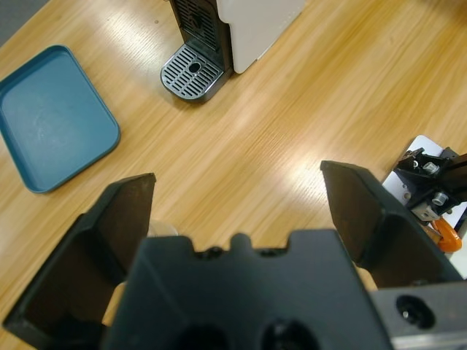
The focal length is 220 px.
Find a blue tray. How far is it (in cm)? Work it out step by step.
Location: (57, 125)
Edge pixels: (7, 146), (95, 90)
Size in the image = sqrt((95 - 7)^2 + (146 - 90)^2) = 104 px
Real size: about 17.3 cm
Depth = focal length * real size / size in the image = 220 * 17.3 / 104 = 36.6 cm
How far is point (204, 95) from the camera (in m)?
0.331
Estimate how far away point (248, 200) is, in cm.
32.3
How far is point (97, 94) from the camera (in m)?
0.356
